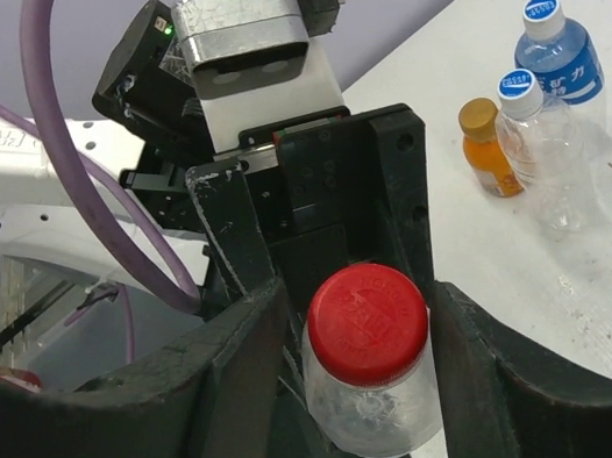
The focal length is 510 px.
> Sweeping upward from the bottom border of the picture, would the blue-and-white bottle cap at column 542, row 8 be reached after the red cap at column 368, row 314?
yes
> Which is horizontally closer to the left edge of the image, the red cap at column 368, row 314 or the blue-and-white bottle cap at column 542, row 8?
the red cap
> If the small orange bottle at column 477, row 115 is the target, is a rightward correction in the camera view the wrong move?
no
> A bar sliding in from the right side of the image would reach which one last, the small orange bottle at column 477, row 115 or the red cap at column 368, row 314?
the red cap
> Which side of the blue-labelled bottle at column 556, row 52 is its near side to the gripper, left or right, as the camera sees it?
left
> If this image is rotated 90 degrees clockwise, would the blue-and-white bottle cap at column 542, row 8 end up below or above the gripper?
below
